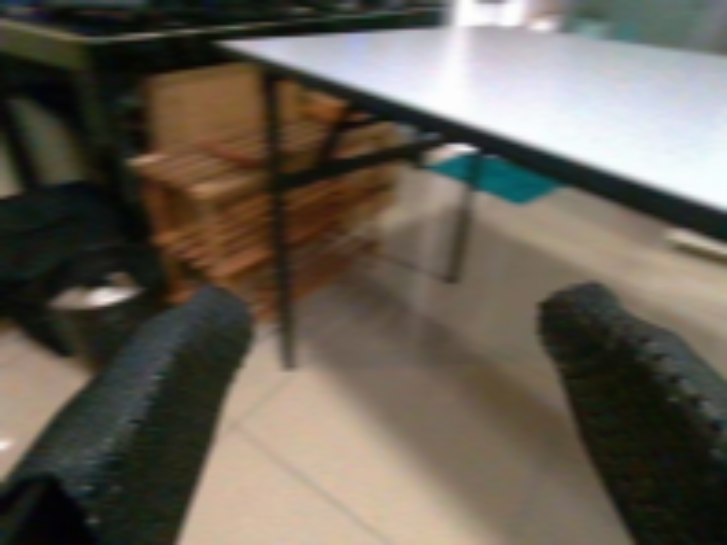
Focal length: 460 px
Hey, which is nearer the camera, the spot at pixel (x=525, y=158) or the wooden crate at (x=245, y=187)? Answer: spot at pixel (x=525, y=158)
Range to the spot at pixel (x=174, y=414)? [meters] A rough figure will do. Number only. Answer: 0.07
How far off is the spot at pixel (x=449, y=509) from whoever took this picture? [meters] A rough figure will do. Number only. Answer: 0.81
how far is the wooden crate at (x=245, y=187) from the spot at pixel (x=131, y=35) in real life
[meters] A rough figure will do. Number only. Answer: 0.35
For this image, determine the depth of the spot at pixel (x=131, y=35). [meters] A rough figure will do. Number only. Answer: 0.86
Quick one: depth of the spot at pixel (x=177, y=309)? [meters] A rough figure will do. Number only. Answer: 0.08
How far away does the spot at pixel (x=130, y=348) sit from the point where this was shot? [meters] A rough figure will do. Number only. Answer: 0.07
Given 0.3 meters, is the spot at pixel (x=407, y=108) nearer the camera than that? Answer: no
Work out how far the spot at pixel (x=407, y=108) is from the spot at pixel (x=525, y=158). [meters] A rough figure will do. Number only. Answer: 0.15
